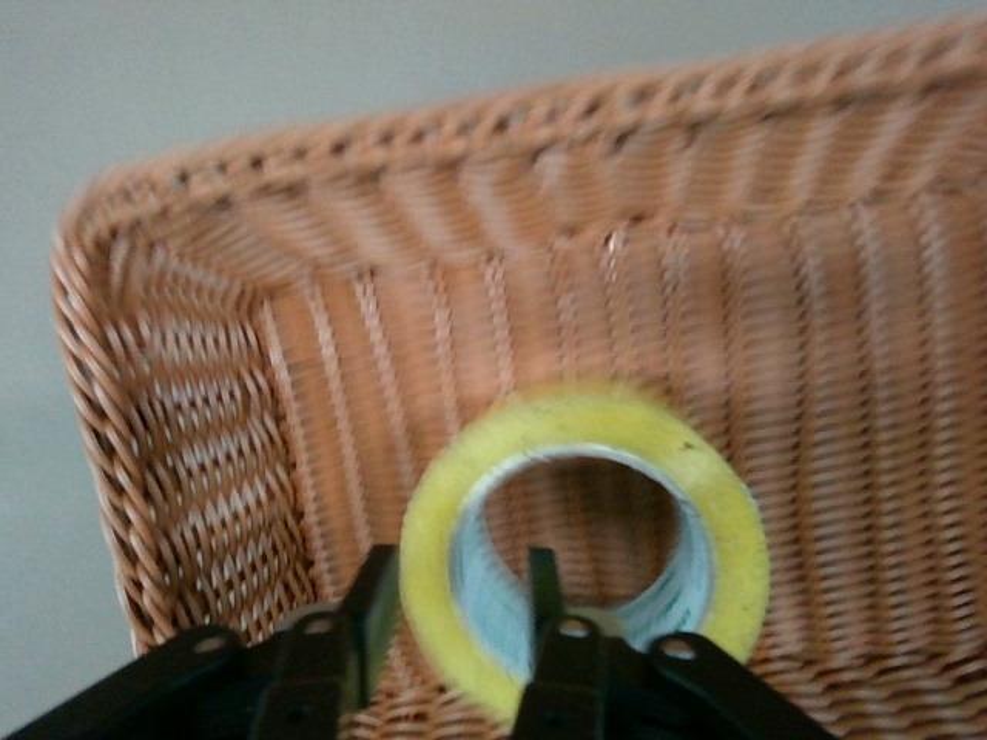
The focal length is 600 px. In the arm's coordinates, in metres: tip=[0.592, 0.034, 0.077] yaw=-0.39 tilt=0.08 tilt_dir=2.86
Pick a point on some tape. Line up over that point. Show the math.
Tape: at (468, 609)
Where the gripper would land: (477, 547)
Offset right in the image: about -0.002 m
Offset up in the image: about -0.015 m
Image right, in the arm's axes = (cos(yaw), sin(yaw)) = (cos(-0.39), sin(-0.39)) = (0.925, -0.380)
Image up, in the arm's axes = (-sin(yaw), cos(yaw)) = (0.380, 0.925)
Move = offset right * image right + offset up * image up = -0.002 * (0.925, -0.380) + (-0.015) * (0.380, 0.925) = (-0.008, -0.013) m
Target = tip + move = (0.592, 0.034) + (-0.008, -0.013) = (0.584, 0.021) m
Distance to move = sqrt((-0.008)^2 + (-0.013)^2) = 0.015 m
Already lined up (within 0.02 m)? 0.015 < 0.02, so yes
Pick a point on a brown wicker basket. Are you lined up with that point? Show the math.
Brown wicker basket: at (745, 239)
Where the gripper would land: (477, 547)
Offset right in the image: about 0.097 m
Offset up in the image: about 0.105 m
Image right, in the arm's axes = (cos(yaw), sin(yaw)) = (cos(-0.39), sin(-0.39)) = (0.925, -0.380)
Image up, in the arm's axes = (-sin(yaw), cos(yaw)) = (0.380, 0.925)
Move = offset right * image right + offset up * image up = 0.097 * (0.925, -0.380) + 0.105 * (0.380, 0.925) = (0.130, 0.060) m
Target = tip + move = (0.592, 0.034) + (0.130, 0.060) = (0.722, 0.094) m
Distance to move = sqrt(0.130^2 + 0.060^2) = 0.143 m
Lined up (within 0.02 m)? 0.143 >= 0.02, so no
